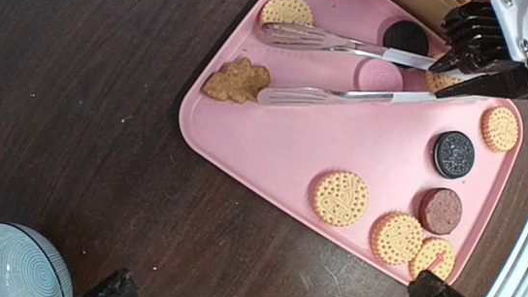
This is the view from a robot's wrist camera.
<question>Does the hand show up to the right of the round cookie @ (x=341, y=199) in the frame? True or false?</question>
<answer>False</answer>
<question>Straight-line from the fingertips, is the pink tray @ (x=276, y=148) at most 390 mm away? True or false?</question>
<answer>True</answer>
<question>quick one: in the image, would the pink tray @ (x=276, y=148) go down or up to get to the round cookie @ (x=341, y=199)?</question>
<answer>Down</answer>
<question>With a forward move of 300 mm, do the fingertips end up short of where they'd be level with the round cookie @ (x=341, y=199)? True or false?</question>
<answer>False</answer>
